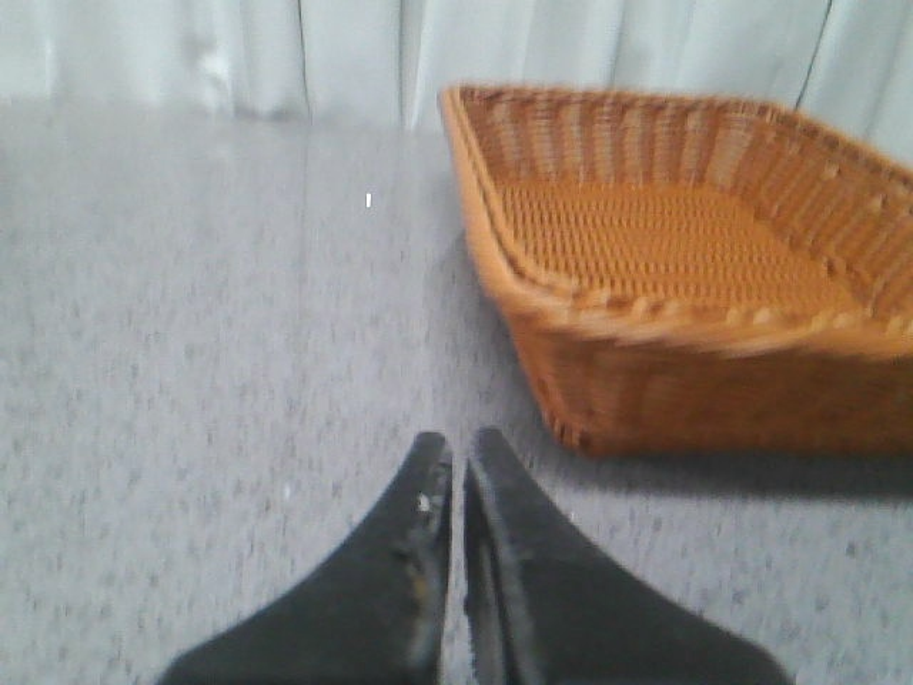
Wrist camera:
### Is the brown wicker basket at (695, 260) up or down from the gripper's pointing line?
The gripper should go down.

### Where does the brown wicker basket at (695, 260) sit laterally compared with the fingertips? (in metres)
0.131 metres right, roughly.

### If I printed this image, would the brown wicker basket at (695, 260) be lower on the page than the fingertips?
No.

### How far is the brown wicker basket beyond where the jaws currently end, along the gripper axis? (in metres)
The brown wicker basket is 0.264 metres ahead.

